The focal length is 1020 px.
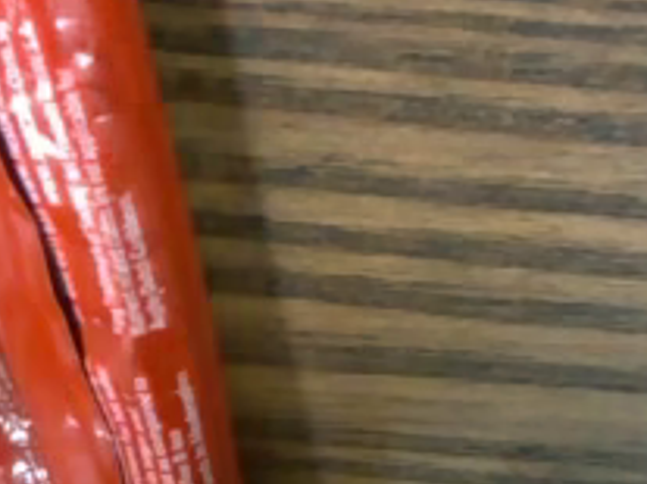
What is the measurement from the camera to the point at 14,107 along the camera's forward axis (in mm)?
64

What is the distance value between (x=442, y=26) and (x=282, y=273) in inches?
0.89

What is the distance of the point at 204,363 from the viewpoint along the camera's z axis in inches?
3.05

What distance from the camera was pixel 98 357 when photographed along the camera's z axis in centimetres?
7.4

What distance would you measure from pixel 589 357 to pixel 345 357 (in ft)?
0.064

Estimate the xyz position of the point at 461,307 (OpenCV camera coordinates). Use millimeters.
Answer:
(11, 5, 81)

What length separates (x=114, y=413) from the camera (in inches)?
3.04

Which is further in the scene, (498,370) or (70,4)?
(498,370)

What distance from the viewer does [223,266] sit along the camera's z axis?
0.080 m

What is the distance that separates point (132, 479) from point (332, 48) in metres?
0.038

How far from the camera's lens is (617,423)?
0.285ft

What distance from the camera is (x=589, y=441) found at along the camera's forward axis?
0.088 meters

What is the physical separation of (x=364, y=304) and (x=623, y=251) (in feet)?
0.065

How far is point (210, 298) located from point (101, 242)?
0.014m

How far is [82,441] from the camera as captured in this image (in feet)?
0.264

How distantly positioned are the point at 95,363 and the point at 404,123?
2.9 centimetres

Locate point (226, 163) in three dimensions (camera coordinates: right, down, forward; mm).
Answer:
(-7, -6, 74)

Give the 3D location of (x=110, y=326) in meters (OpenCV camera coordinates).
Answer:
(-0.015, 0.006, 0.072)

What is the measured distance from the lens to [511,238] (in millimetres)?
77
